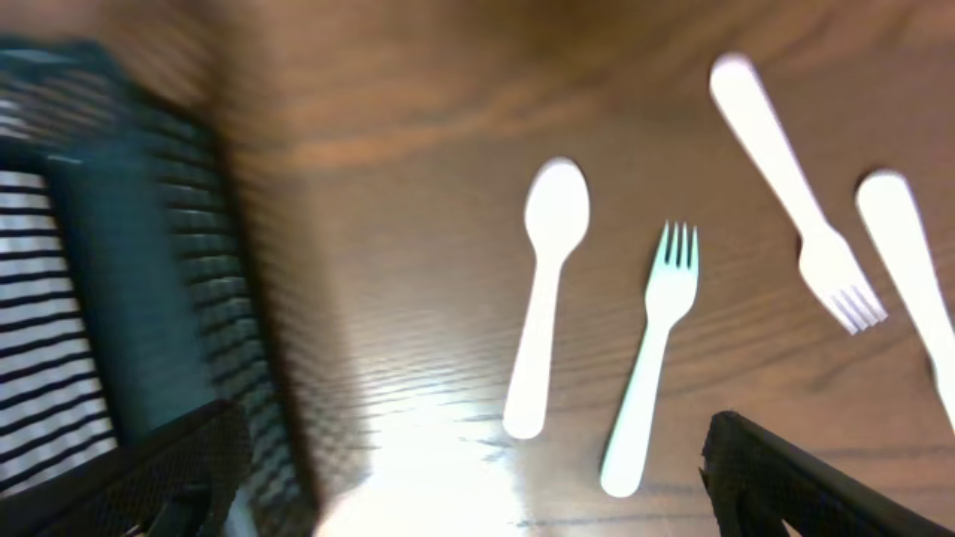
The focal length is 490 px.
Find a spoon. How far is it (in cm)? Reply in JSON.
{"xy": [558, 200], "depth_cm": 27.4}
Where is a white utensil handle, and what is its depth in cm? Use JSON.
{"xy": [737, 91], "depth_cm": 26.2}
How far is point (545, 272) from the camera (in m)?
0.28
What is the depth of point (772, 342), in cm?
27.1
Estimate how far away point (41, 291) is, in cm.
26.5
